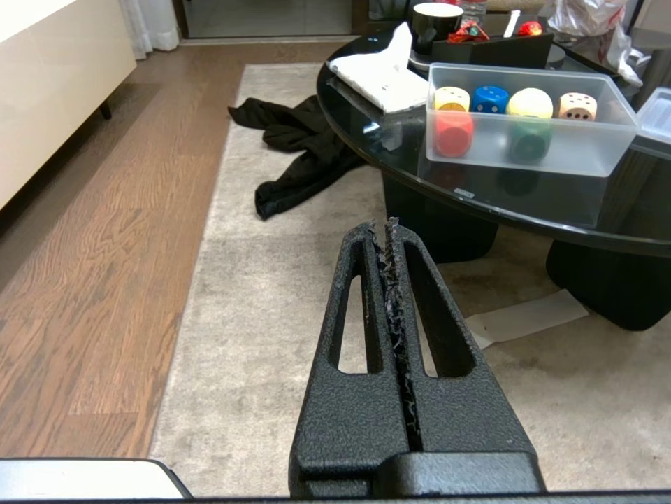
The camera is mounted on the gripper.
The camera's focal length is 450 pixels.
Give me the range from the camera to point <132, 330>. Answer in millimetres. 935
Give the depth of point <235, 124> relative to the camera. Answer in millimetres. 1605
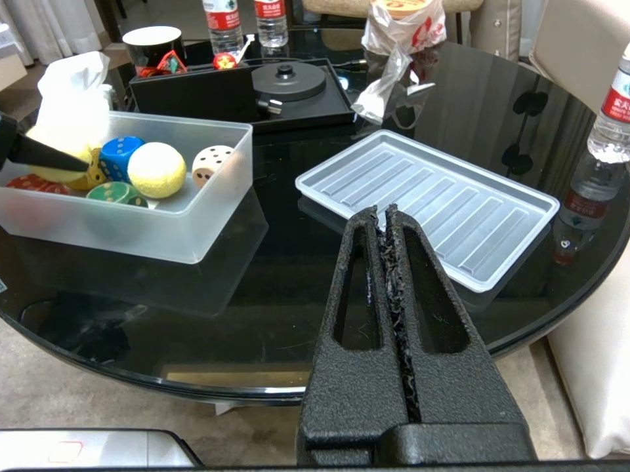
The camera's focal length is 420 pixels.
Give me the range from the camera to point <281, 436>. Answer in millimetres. 716
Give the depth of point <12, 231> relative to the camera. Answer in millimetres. 490
